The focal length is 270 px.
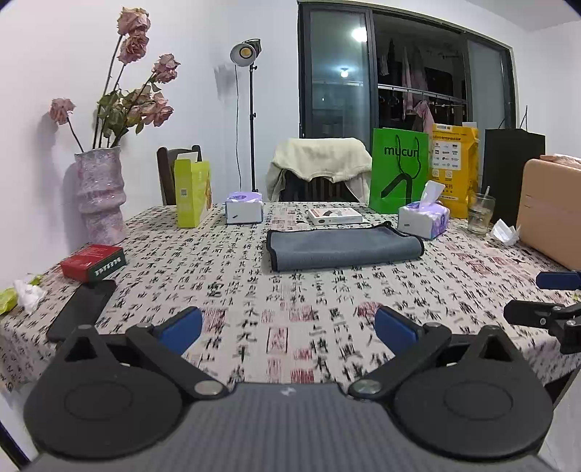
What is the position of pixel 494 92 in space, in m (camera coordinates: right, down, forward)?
(2.162, -1.576, 1.904)

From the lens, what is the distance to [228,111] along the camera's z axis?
5.938 ft

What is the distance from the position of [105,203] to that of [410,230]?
73.9 centimetres

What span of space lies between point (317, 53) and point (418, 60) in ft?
6.021

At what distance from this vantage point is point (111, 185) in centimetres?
53.4

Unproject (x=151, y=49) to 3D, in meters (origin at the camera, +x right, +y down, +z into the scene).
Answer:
(-0.549, -0.772, 0.781)

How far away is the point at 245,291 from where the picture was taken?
391 millimetres

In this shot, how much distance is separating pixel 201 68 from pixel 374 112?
4.819ft

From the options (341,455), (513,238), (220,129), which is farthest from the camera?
(220,129)

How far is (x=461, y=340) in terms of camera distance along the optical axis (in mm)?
81

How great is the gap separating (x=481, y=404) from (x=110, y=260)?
544 mm

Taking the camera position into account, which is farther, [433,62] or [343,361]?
[433,62]

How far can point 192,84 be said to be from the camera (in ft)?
4.125

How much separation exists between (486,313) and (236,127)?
1934 millimetres

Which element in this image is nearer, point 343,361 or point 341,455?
point 341,455

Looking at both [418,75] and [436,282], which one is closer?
[436,282]

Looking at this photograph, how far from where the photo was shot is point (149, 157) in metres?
0.929

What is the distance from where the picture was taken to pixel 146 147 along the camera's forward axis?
0.904 m

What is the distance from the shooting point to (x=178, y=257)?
1.668ft

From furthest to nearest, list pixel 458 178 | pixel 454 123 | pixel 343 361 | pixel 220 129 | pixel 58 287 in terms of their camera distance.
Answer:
1. pixel 454 123
2. pixel 220 129
3. pixel 458 178
4. pixel 58 287
5. pixel 343 361

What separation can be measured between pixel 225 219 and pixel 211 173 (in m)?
1.002

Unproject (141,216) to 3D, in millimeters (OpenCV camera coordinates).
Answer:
(-508, -87, 838)

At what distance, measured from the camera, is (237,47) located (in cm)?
150.6
